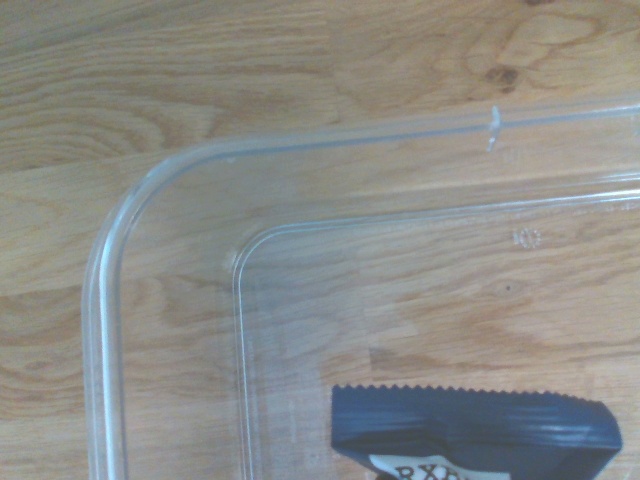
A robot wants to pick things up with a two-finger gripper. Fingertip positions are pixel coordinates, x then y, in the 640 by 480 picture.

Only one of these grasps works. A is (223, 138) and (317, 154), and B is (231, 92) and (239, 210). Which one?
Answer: B

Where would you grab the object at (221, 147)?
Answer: [[242, 84], [255, 215]]

